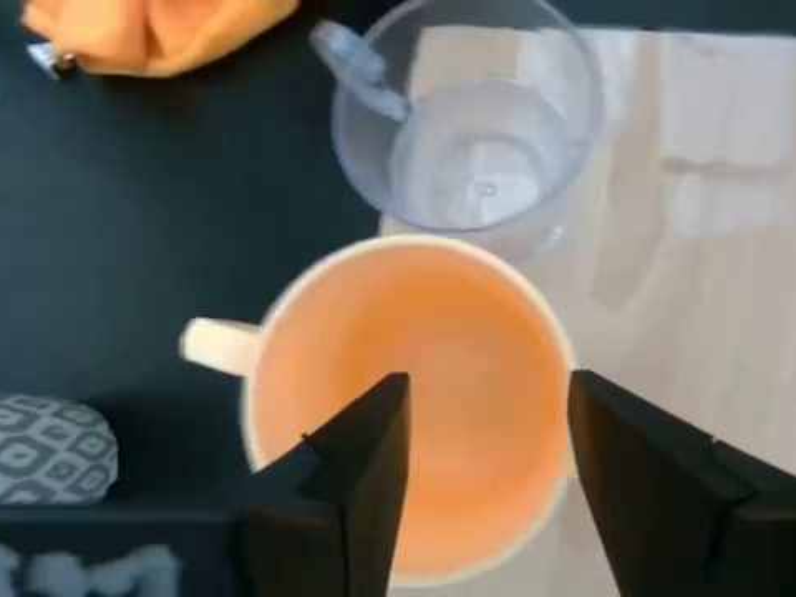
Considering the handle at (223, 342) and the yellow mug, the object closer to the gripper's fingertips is the yellow mug.
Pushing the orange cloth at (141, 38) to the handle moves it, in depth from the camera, closer
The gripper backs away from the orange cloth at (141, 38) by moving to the right.
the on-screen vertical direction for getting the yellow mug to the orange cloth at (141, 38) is up
